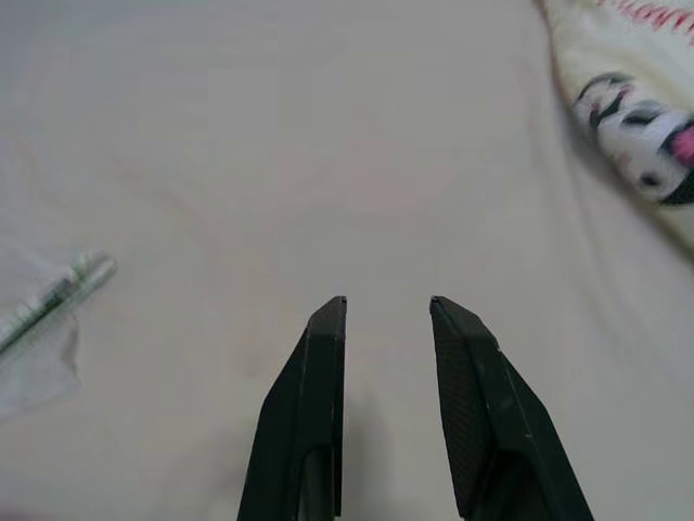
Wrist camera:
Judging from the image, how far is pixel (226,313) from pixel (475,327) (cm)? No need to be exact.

Somewhere around 27 cm.

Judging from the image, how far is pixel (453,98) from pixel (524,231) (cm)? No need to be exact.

Somewhere around 18 cm.

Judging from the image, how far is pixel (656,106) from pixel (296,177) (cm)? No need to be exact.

Somewhere around 31 cm.

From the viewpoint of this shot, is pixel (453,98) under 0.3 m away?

No

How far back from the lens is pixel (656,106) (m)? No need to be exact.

Somewhere near 0.36 m.

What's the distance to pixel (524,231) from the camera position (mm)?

Roughly 374 mm from the viewpoint.

